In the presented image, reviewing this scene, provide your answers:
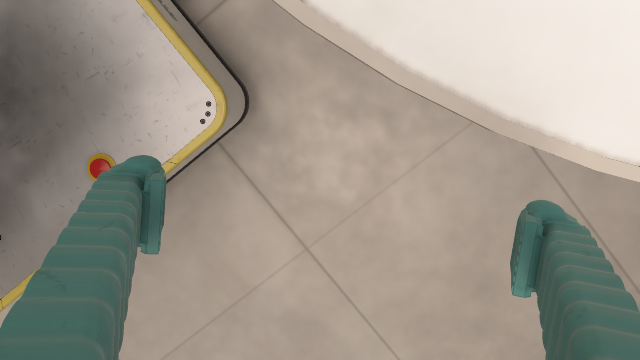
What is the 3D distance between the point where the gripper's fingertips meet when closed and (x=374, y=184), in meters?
0.834

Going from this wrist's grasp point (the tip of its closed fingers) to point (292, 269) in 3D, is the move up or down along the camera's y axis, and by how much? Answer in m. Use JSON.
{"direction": "down", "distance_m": 0.172}

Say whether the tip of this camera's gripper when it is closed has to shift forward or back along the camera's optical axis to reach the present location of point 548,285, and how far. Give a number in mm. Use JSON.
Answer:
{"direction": "back", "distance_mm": 92}

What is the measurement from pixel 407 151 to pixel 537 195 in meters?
0.287

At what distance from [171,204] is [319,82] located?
1.335ft

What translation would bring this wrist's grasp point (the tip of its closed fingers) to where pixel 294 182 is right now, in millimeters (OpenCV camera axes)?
(-64, -16, 832)

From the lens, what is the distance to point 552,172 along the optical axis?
3.653 ft

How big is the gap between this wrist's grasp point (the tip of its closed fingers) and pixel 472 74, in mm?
136

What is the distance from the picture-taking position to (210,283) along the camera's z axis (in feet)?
3.878

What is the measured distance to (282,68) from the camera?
42.97 inches

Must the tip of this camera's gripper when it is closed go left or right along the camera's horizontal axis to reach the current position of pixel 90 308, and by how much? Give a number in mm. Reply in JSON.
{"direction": "left", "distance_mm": 62}

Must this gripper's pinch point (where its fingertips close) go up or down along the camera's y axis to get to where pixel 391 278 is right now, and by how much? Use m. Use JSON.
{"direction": "down", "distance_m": 0.191}

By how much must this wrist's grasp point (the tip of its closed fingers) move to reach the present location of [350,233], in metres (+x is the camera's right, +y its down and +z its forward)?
(0.055, 0.092, 0.849)

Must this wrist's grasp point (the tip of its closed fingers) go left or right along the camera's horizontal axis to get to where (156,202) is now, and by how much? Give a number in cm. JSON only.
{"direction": "left", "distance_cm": 9.0}

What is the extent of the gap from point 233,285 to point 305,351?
0.220m

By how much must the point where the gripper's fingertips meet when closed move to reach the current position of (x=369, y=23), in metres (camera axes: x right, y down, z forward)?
(0.022, -0.123, 0.046)

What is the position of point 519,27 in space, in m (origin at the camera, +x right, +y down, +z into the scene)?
(0.127, -0.097, 0.344)

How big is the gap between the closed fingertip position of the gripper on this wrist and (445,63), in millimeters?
130

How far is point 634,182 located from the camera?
111.2cm

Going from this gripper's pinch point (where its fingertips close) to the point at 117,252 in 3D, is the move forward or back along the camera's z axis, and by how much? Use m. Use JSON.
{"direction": "back", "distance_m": 0.141}
